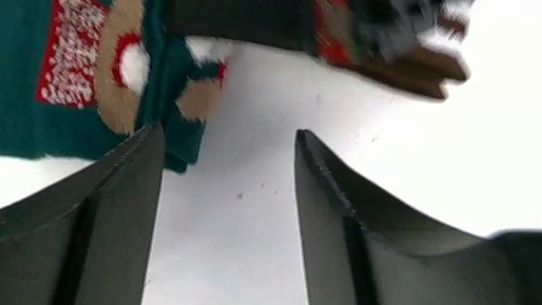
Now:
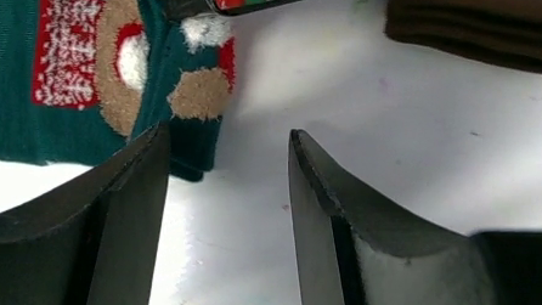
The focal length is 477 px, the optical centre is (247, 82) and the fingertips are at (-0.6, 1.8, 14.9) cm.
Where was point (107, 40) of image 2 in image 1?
[108, 46]
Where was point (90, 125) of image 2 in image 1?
[88, 123]
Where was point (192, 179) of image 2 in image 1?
[178, 170]
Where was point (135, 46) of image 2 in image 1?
[135, 54]
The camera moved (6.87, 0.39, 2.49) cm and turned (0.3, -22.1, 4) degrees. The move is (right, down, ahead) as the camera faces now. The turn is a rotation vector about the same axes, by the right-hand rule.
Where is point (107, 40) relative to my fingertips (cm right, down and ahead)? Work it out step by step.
Same point in image 1: (108, 46)
Lens distortion: small
Corrected for the turn = (108, 46) rotated by (-0.3, 22.1, -4) degrees = (294, 53)
Parallax in x = 294 − 107 = 187 px
Pixels from centre = 294 − 247 = 47 px
Depth = (focal length × move right − pixels from centre × move ahead) / parallax = (477 × 6.87 − 47 × 2.49) / 187 = (3276.99 − 117.03) / 187 = 3159.96 / 187 = 16.9 cm
Right of the camera = (x − centre x) × depth / focal length = (107 − 247) × 16.9 / 477 = -5.0 cm
Down from the camera = (y − centre y) × depth / focal length = (40 − 82) × 16.9 / 477 = -1.5 cm
From the fingertips = (right, down, depth) − fingertips = (-5.0, -1.5, 16.9) − (-0.6, 1.8, 14.9) = (-4.4, -3.3, 2.0) cm
Would closing now pinch that exact spot? no
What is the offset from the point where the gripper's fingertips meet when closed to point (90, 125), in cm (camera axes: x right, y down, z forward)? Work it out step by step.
Same point in image 1: (88, 123)
Lens distortion: small
Corrected for the turn = (88, 123) rotated by (-0.3, 22.1, -4) degrees = (281, 128)
Parallax in x = 281 − 90 = 191 px
Pixels from centre = 281 − 247 = 34 px
Depth = (focal length × move right − pixels from centre × move ahead) / parallax = (477 × 6.87 − 34 × 2.49) / 191 = (3276.99 − 84.66) / 191 = 3192.33 / 191 = 16.7 cm
Right of the camera = (x − centre x) × depth / focal length = (90 − 247) × 16.7 / 477 = -5.5 cm
Down from the camera = (y − centre y) × depth / focal length = (125 − 82) × 16.7 / 477 = 1.5 cm
From the fingertips = (right, down, depth) − fingertips = (-5.5, 1.5, 16.7) − (-0.6, 1.8, 14.9) = (-4.9, -0.3, 1.8) cm
Would closing now pinch that exact spot? maybe
